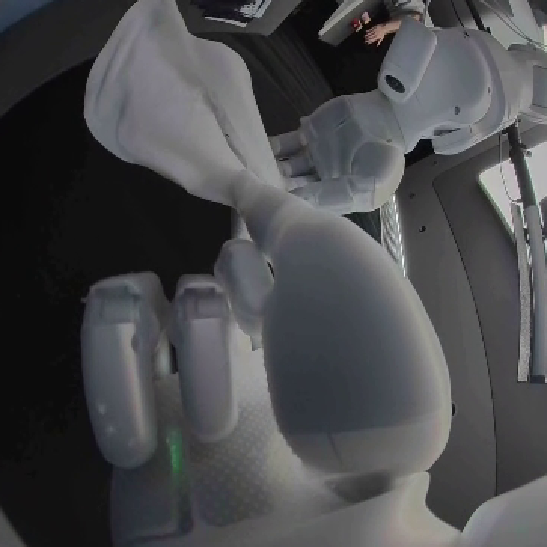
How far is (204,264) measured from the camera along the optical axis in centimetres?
57.8

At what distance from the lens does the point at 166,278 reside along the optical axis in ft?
1.582

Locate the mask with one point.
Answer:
(171, 106)

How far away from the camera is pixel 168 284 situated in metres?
0.481

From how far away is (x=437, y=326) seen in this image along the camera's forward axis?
1.451 m

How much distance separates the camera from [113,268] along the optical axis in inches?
14.85
